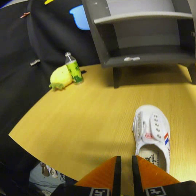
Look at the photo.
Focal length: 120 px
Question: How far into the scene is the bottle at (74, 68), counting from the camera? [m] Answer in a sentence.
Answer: Relative to the camera, the bottle at (74, 68) sits at a depth of 0.609 meters.

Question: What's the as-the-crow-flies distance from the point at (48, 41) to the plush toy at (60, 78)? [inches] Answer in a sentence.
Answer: The real-world distance between the point at (48, 41) and the plush toy at (60, 78) is approximately 21.0 inches.

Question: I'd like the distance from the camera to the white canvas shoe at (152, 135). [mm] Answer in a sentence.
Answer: In this image, the depth of the white canvas shoe at (152, 135) is roughly 201 millimeters.

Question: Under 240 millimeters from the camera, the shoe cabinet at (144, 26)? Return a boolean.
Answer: False

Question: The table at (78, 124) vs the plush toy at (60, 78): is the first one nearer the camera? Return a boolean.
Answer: True

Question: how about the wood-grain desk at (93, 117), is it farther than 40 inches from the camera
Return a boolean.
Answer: False

